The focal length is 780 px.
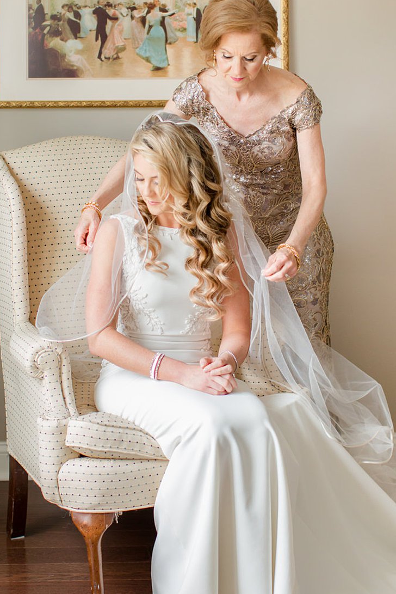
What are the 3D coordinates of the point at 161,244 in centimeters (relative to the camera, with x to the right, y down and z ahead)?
(-12, -17, 245)

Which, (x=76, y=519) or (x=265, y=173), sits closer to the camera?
(x=76, y=519)

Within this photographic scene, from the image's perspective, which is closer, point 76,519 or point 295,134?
point 76,519

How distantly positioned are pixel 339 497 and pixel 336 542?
0.13 m

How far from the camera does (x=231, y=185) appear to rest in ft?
8.53

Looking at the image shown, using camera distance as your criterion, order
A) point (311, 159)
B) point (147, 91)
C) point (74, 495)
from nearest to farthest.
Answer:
point (74, 495) → point (311, 159) → point (147, 91)

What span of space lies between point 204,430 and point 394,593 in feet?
2.69

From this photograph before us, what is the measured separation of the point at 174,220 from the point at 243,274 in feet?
0.94

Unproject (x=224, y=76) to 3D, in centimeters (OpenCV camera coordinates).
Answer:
(9, -74, 257)

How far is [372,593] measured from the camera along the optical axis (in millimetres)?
2359

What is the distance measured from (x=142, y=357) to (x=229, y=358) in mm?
263

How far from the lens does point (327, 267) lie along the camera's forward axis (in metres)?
2.90

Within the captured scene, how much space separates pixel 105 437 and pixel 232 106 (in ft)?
4.05

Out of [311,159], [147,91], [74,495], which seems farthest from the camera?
[147,91]

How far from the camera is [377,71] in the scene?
3.42 m

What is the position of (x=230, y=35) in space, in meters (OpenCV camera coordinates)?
(0.10, -0.84, 2.46)

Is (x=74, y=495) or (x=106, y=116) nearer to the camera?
(x=74, y=495)

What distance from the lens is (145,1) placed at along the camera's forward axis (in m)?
3.28

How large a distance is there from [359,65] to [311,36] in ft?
0.82

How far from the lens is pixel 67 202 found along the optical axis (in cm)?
302

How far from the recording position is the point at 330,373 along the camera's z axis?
8.57 feet

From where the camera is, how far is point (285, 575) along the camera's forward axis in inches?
82.9

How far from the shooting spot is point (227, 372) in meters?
2.30
